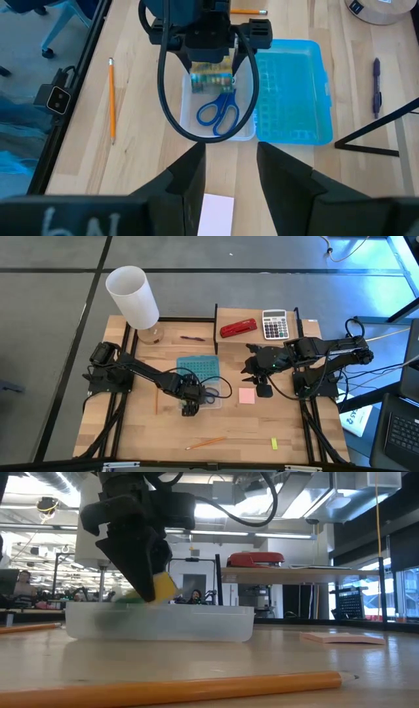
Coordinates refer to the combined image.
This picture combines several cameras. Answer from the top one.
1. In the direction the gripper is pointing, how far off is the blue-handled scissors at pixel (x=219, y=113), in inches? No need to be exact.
~11 inches
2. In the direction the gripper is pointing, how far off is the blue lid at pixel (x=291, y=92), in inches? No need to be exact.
~13 inches
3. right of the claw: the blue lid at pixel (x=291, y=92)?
yep
